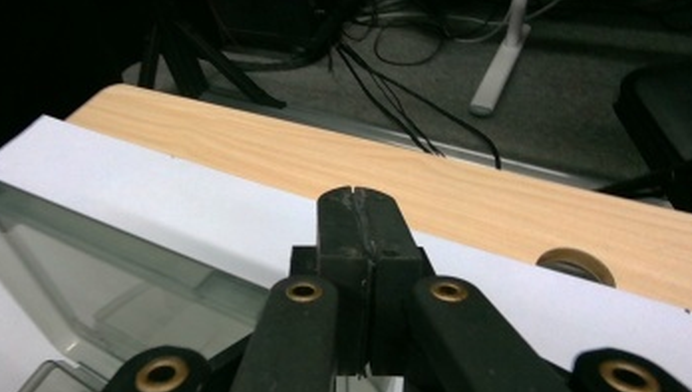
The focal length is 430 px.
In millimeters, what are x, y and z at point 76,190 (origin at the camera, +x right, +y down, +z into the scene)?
(-251, -6, 384)

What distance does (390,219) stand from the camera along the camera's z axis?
0.093m

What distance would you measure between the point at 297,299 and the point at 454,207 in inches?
11.92

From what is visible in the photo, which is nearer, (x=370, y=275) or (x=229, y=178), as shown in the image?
(x=370, y=275)

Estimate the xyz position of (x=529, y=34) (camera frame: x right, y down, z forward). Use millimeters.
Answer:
(659, -580, 1597)

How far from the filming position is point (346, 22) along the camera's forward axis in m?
1.782

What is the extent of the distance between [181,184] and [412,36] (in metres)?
1.476

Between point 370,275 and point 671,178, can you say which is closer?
point 370,275

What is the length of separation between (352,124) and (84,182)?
3.478 ft

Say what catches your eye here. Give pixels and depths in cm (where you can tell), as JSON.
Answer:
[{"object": "round grommet", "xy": [577, 265], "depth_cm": 31.3}, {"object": "lid", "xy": [96, 247]}]

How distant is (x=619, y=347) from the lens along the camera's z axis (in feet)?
0.831

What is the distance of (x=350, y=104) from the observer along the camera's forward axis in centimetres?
145.9

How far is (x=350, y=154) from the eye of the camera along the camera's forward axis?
1.340 feet

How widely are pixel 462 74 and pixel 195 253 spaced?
134.7cm

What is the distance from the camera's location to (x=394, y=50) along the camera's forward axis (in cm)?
162.3

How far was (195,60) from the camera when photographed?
4.891 ft

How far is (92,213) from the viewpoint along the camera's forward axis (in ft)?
1.190

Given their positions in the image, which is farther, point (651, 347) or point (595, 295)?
point (595, 295)
